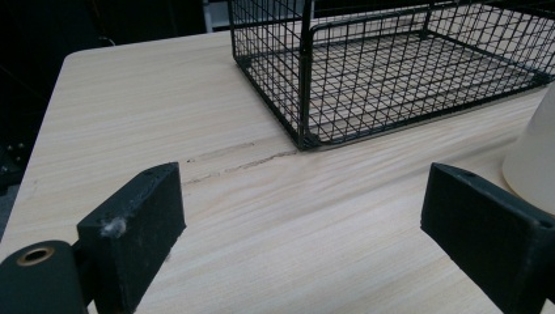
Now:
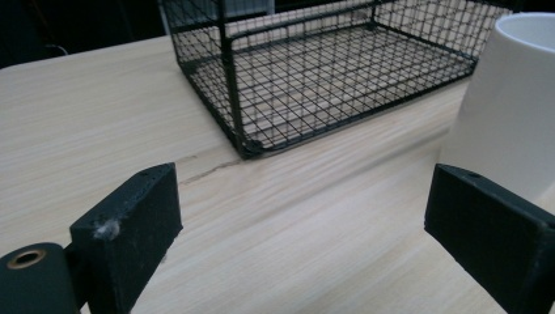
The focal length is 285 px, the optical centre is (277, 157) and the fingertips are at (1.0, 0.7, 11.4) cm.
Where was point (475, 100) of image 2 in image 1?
[547, 114]
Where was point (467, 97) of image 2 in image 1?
[540, 110]
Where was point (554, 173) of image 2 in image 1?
out of view
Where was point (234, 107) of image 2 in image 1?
[303, 98]
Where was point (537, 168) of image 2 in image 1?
out of view
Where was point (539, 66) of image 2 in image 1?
out of view
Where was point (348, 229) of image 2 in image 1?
[408, 226]
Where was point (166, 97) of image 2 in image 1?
[223, 87]
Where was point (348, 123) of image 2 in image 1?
[405, 125]
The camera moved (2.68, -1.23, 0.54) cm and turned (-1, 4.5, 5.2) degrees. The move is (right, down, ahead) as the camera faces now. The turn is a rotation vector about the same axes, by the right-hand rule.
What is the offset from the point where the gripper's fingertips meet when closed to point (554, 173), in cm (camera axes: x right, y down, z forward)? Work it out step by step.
Same point in image 1: out of view, so can't triangulate
Depth ≈ 16.4 cm
Right of the camera ≈ 16.1 cm
Down from the camera ≈ 0.9 cm
From the fingertips = (right, down, depth) − fingertips = (16.1, 0.9, 16.4) − (1.0, 0.7, 11.4) = (15.1, 0.2, 5.0) cm
Would closing now pinch that exact spot? no
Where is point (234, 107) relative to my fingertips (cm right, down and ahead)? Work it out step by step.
Same point in image 1: (303, 98)
Lens distortion: small
Corrected for the turn = (303, 98) rotated by (1, -4.5, -5.2) degrees = (275, 92)
Shift in x = 275 − 234 = 41 px
Pixels from centre = 275 − 277 = -2 px
Depth = (focal length × move right − pixels from centre × move ahead) / shift = (285 × 2.68 − (-2) × 0.54) / 41 = (763.8 − (-1.08)) / 41 = 764.88 / 41 = 18.7 cm
Right of the camera = (x − centre x) × depth / focal length = (234 − 277) × 18.7 / 285 = -2.8 cm
Down from the camera = (y − centre y) × depth / focal length = (107 − 157) × 18.7 / 285 = -3.3 cm
From the fingertips = (right, down, depth) − fingertips = (-2.8, -3.3, 18.7) − (1.0, 0.7, 11.4) = (-3.8, -4.0, 7.3) cm
Would closing now pinch that exact spot? no
